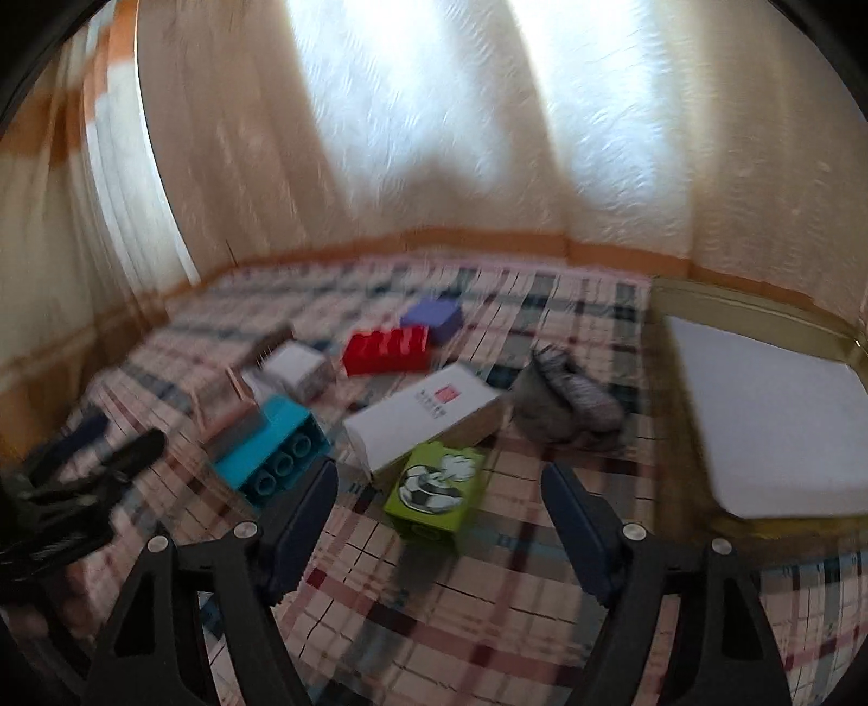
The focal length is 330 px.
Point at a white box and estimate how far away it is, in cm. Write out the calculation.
Pixel: (453, 408)
Edge pixels: (357, 457), (493, 389)
Size in pixels = sqrt((493 - 357)^2 + (457 - 389)^2) = 152 px
Actual size ≈ 7.9 cm
Depth = focal length * actual size / size in pixels = 330 * 7.9 / 152 = 17.2 cm
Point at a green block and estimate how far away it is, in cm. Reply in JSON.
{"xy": [438, 486], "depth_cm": 13.2}
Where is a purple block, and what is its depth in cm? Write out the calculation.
Pixel: (441, 315)
Edge pixels: (414, 305), (458, 329)
Size in pixels = sqrt((458 - 414)^2 + (329 - 305)^2) = 50 px
Actual size ≈ 4.3 cm
Depth = focal length * actual size / size in pixels = 330 * 4.3 / 50 = 28.4 cm
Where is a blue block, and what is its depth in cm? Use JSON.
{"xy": [266, 464], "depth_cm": 16.2}
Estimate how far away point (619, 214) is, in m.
0.275
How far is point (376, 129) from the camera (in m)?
0.314
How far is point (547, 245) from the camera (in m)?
0.338
